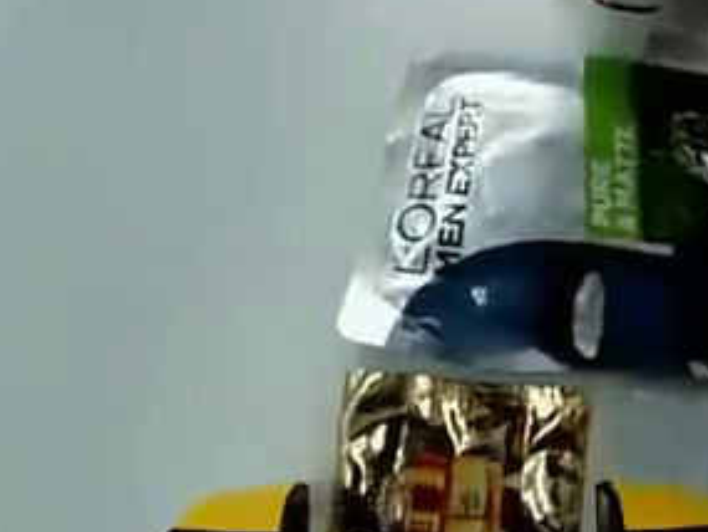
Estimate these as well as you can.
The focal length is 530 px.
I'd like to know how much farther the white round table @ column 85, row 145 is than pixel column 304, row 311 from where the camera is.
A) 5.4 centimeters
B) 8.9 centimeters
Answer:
A) 5.4 centimeters
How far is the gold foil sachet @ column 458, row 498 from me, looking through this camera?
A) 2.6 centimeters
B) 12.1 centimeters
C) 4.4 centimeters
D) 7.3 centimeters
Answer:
B) 12.1 centimeters
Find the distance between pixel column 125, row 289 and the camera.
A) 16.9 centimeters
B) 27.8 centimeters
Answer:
A) 16.9 centimeters
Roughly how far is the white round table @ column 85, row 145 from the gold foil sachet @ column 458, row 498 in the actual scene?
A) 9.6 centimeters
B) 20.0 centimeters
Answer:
B) 20.0 centimeters
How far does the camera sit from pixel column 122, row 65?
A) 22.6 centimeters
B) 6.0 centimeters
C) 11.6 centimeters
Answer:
A) 22.6 centimeters
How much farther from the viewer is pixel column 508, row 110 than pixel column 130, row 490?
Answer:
2.5 centimeters
